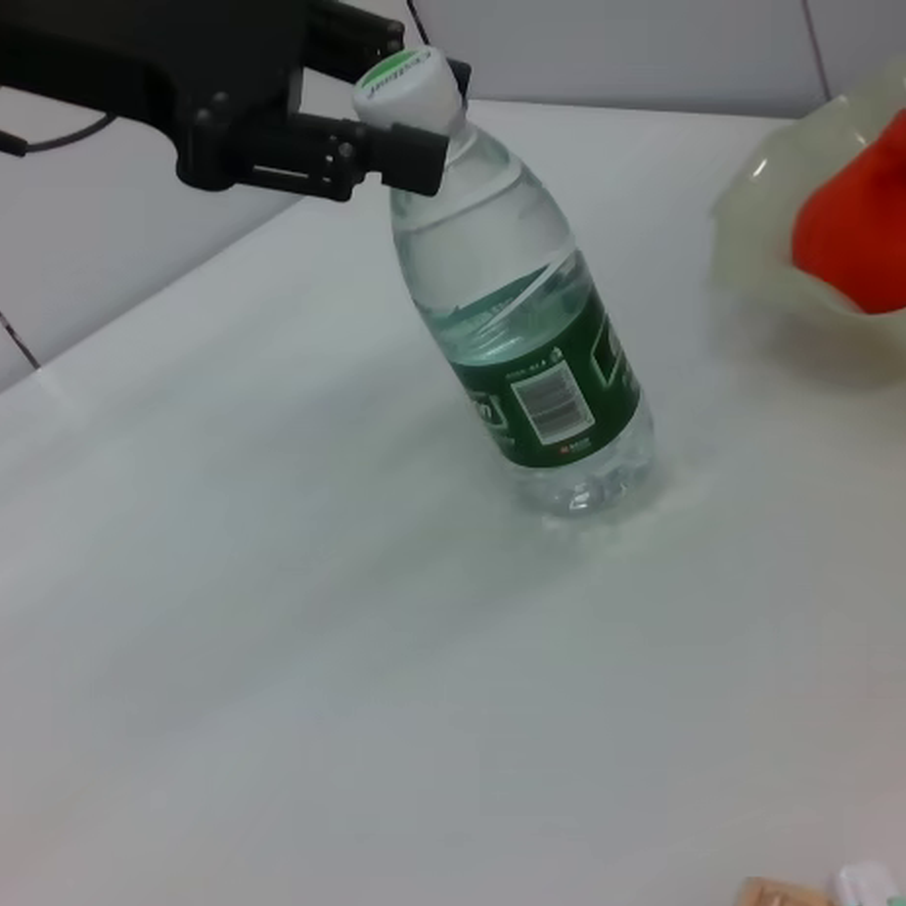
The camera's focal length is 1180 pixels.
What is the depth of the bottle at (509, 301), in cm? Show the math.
True size ≈ 18.8 cm
Edge pixels: (388, 58), (609, 501)
Size in the image = sqrt((609 - 388)^2 + (501 - 58)^2) = 495 px
Distance = focal length * true size / size in the image = 1180 * 18.8 / 495 = 44.8 cm
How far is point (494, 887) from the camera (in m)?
0.347
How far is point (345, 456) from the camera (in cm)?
59.1
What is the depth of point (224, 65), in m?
0.362
